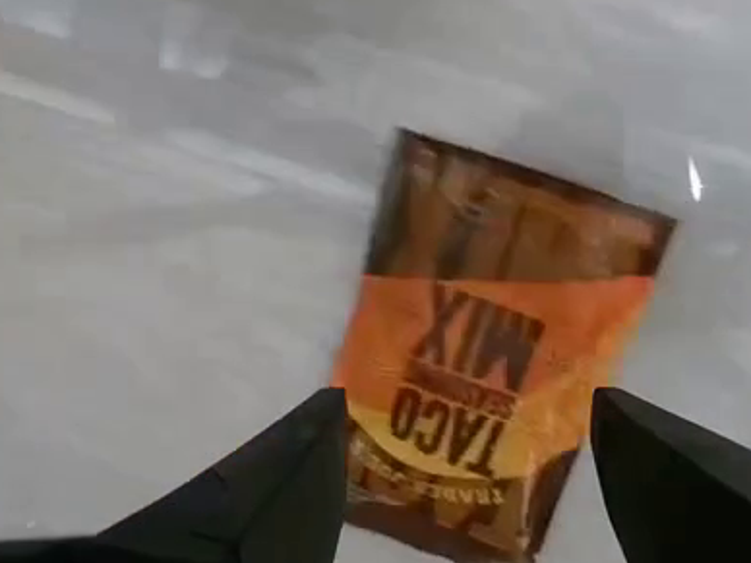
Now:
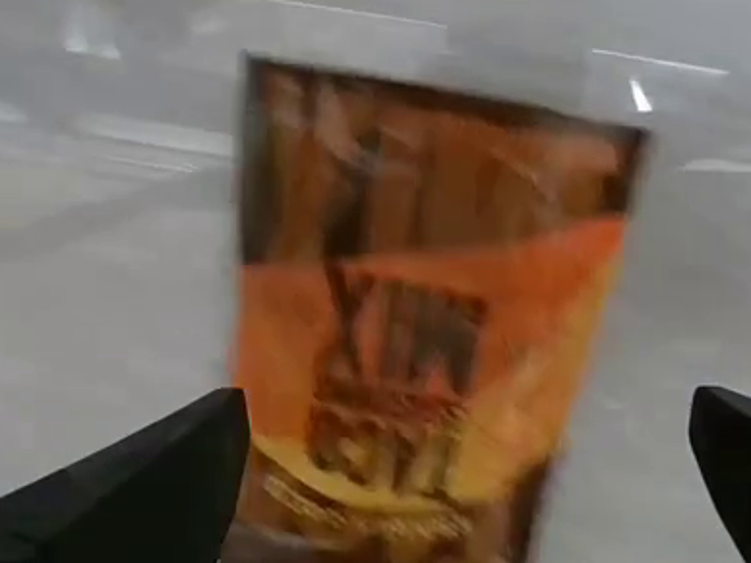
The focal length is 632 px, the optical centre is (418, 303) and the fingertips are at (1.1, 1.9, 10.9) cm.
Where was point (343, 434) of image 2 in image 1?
[420, 411]
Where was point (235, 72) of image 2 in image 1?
[388, 138]
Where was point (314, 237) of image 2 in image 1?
[427, 261]
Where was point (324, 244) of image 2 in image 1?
[433, 267]
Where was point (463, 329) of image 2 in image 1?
[524, 343]
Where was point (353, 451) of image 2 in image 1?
[425, 426]
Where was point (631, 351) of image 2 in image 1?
[645, 377]
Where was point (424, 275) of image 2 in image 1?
[502, 299]
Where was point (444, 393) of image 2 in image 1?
[502, 390]
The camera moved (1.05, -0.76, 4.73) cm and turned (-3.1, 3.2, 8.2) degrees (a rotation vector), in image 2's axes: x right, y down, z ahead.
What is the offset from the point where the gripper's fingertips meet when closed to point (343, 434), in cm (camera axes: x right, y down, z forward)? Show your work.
In image 1: (420, 411)
Lens distortion: small
Corrected for the turn = (420, 411) rotated by (3.1, -3.2, -8.2) degrees = (398, 377)
Disparity in y = 377 − 434 = -57 px
Pixels from centre = 377 − 303 = 74 px
Depth = (focal length × move down − pixels from centre × move ahead) / disparity = (632 × (-0.76) − 74 × 4.73) / (-57) = (-480.32 − 350.02) / (-57) = -830.34 / (-57) = 14.6 cm
Right of the camera = (x − centre x) × depth / focal length = (343 − 418) × 14.6 / 632 = -1.7 cm
Down from the camera = (y − centre y) × depth / focal length = (434 − 303) × 14.6 / 632 = 3.0 cm
Offset = (right, down, depth) − fingertips = (-1.7, 3.0, 14.6) − (1.1, 1.9, 10.9) = (-2.8, 1.1, 3.7) cm
Would the fingertips close on that exact spot? no
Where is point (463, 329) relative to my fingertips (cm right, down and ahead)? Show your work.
In image 1: (524, 343)
Lens distortion: small
Corrected for the turn = (524, 343) rotated by (3.1, -3.2, -8.2) degrees = (490, 296)
Disparity in y = 296 − 329 = -33 px
Pixels from centre = 296 − 303 = -7 px
Depth = (focal length × move down − pixels from centre × move ahead) / disparity = (632 × (-0.76) − (-7) × 4.73) / (-33) = (-480.32 − (-33.11)) / (-33) = -447.21 / (-33) = 13.6 cm
Right of the camera = (x − centre x) × depth / focal length = (463 − 418) × 13.6 / 632 = 1.0 cm
Down from the camera = (y − centre y) × depth / focal length = (329 − 303) × 13.6 / 632 = 0.6 cm
Offset = (right, down, depth) − fingertips = (1.0, 0.6, 13.6) − (1.1, 1.9, 10.9) = (-0.1, -1.3, 2.7) cm
Would the fingertips close on that exact spot? no
